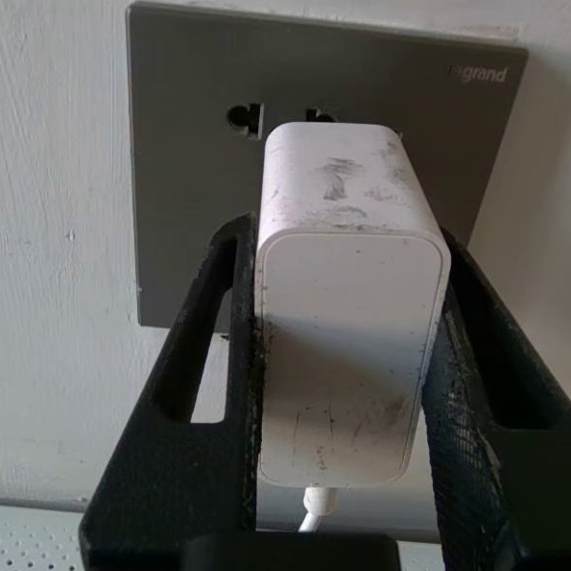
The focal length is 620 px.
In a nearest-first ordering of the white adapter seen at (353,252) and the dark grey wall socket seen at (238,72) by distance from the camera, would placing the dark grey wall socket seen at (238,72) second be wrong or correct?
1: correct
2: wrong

1: correct

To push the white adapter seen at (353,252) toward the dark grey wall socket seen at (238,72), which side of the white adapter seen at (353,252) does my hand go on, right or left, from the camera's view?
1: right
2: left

1: right

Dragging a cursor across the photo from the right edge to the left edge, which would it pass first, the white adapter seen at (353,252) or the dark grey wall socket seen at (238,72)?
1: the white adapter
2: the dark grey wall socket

1: the white adapter

